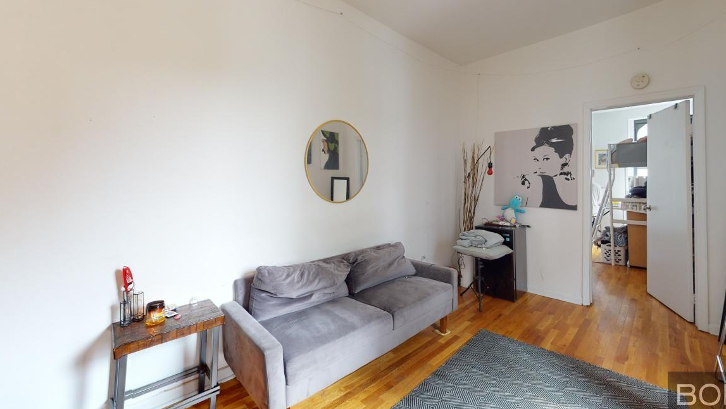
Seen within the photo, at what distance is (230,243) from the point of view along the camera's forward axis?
220 cm

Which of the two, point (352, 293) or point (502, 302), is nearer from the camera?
point (352, 293)

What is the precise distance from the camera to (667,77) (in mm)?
2679

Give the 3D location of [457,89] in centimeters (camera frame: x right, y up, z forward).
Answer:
(129, 155, 410)

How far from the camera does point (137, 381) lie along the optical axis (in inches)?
73.0

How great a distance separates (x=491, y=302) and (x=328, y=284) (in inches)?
82.9

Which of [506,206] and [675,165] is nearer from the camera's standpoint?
[675,165]

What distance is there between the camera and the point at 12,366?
1548mm

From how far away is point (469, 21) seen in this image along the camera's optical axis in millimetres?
3049

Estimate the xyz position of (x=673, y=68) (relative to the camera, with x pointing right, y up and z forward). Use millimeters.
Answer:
(2831, 1237, 2643)

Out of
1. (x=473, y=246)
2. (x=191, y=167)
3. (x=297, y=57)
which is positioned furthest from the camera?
(x=473, y=246)

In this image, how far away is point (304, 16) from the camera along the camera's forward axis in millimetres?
2530

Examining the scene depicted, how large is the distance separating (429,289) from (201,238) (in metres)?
1.77

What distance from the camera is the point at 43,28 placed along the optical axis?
159 centimetres

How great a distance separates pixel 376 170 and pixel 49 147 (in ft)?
7.46

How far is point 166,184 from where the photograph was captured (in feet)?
6.37

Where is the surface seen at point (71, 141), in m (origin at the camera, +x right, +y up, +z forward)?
(-1.49, 0.32, 1.66)

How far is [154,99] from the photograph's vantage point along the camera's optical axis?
189cm

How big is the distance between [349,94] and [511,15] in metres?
1.78

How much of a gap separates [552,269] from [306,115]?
3.22 m

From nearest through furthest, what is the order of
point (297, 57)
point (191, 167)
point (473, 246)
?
point (191, 167) → point (297, 57) → point (473, 246)

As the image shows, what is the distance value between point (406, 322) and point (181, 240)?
5.36 ft

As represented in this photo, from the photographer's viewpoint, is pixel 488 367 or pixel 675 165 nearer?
pixel 488 367
